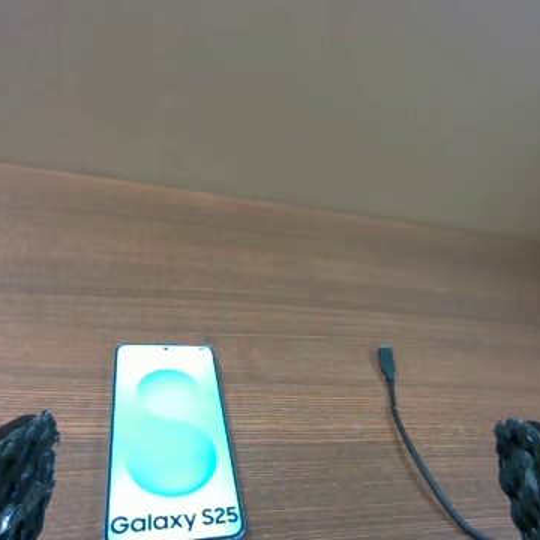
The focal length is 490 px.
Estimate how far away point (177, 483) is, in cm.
26.1
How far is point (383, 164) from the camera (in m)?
0.651
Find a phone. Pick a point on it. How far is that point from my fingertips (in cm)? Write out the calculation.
Where the fingertips would meet: at (281, 443), depth ≈ 9.5 cm
Phone: at (173, 479), depth ≈ 26.2 cm
Ahead = object depth - fingertip depth = 26.2 - 9.5 = 16.7 cm
Right of the fingertips ≈ -6.0 cm
Down from the fingertips ≈ 7.9 cm
Total distance = sqrt(ahead^2 + right^2 + down^2) = sqrt(16.7^2 + (-6.0)^2 + 7.9^2) = 19.4 cm
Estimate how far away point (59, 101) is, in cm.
52.8
